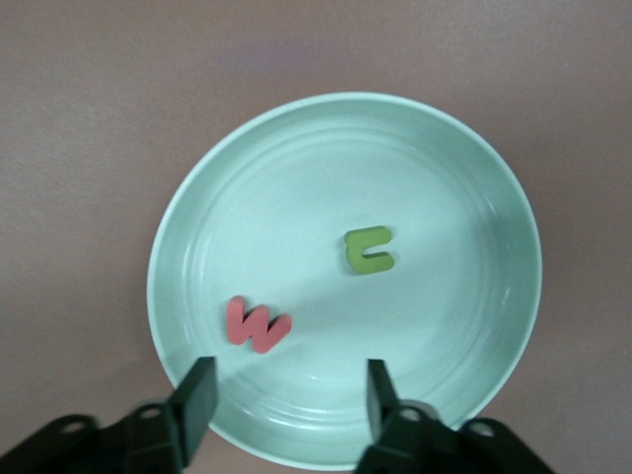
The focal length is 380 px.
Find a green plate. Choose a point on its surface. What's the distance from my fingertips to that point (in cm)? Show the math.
Where the fingertips would meet: at (293, 377), depth ≈ 16.4 cm
Green plate: at (465, 178), depth ≈ 19.7 cm
Forward = object depth - fingertip depth = 19.7 - 16.4 = 3.3 cm
Right of the fingertips ≈ 8.7 cm
Down from the fingertips ≈ -9.1 cm
Total distance = √(forward² + right² + down²) = √(3.3² + 8.7² + (-9.1)²) = 13.0 cm
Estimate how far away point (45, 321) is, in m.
0.203
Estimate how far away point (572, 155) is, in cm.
21.4
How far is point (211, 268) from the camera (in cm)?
20.0
